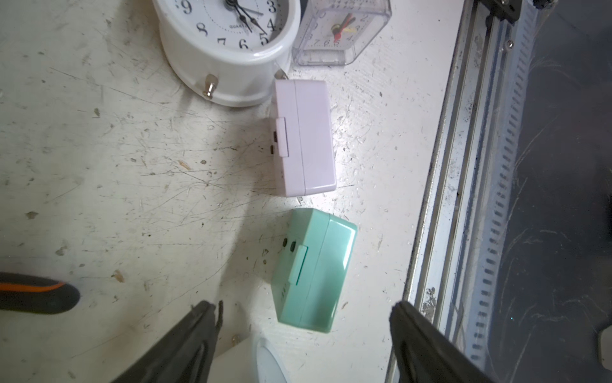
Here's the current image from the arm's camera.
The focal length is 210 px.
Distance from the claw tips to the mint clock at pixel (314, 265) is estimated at 2.6 centimetres.
